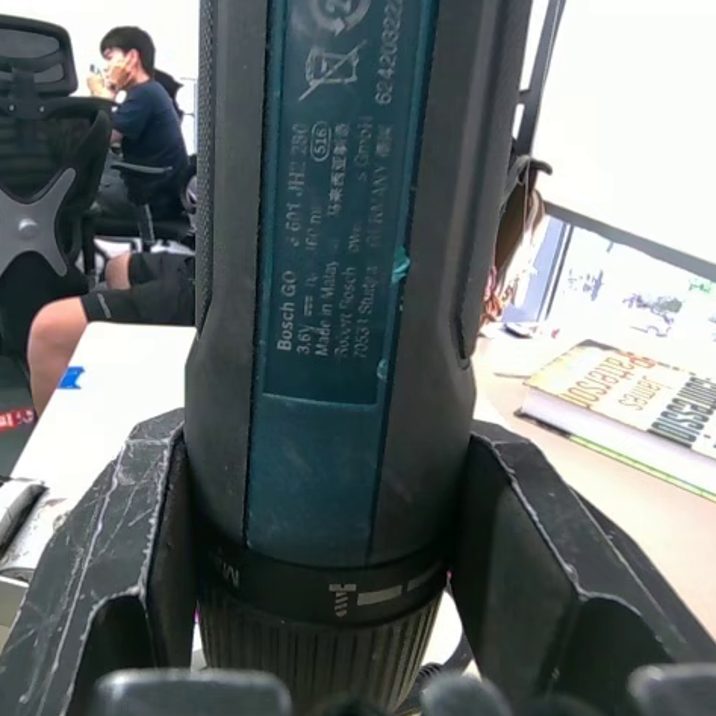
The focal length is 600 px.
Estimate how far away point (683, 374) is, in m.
0.56
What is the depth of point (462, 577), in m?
0.08
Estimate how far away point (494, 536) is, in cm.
7.0
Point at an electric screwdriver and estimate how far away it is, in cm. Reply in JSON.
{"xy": [356, 120], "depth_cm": 5.8}
